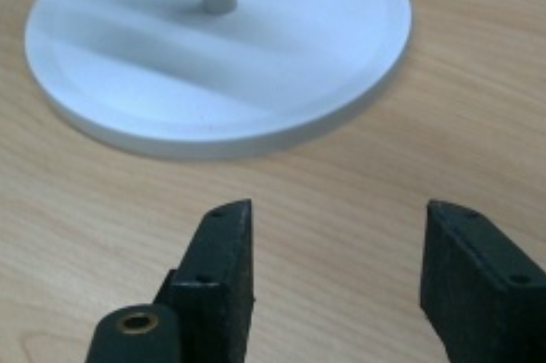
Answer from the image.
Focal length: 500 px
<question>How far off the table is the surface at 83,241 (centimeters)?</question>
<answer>About 0.0 cm</answer>
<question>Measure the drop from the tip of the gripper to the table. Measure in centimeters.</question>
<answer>About 7.3 cm</answer>
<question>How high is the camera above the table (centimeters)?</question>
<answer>About 16.8 cm</answer>
